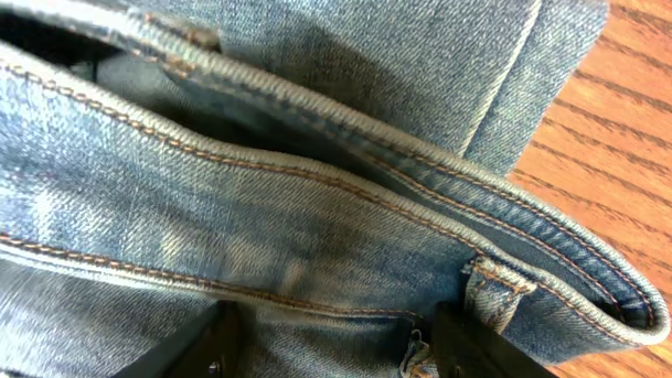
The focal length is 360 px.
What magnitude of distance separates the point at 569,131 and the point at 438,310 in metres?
0.06

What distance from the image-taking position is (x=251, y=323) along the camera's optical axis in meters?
0.09

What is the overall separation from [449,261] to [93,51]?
9.5 centimetres

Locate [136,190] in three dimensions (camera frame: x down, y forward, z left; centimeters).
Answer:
(0.0, 7.8, 4.4)

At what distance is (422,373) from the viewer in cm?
9.8

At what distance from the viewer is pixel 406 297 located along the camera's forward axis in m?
0.09

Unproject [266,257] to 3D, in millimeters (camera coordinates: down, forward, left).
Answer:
(16, 86, 17)

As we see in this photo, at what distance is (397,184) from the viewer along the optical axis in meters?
0.08

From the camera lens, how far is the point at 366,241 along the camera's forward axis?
3.37 inches

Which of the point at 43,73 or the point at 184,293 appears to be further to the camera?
the point at 184,293

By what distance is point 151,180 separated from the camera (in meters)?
0.08

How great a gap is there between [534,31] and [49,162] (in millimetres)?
110

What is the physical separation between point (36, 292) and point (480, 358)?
10.3cm

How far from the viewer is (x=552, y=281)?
0.08 metres

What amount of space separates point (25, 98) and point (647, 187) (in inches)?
6.03

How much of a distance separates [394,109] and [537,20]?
37 mm

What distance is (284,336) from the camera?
94mm

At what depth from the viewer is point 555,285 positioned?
0.271 feet

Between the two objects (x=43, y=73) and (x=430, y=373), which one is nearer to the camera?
(x=43, y=73)

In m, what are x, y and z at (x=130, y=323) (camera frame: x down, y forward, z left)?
(0.034, 0.089, 0.051)
